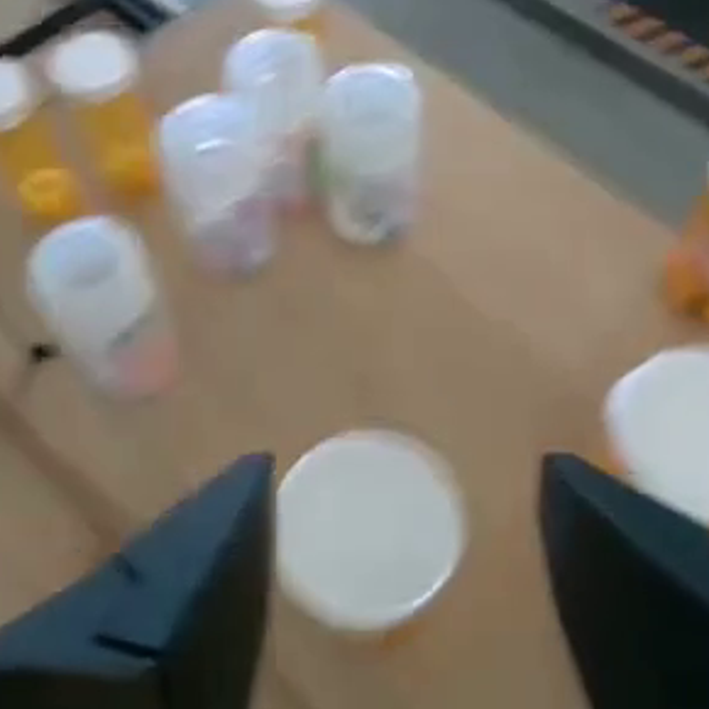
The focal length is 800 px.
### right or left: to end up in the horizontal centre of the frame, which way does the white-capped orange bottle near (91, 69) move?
right

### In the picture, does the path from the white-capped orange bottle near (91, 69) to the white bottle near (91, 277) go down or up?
down

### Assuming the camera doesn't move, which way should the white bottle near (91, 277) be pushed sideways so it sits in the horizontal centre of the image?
right

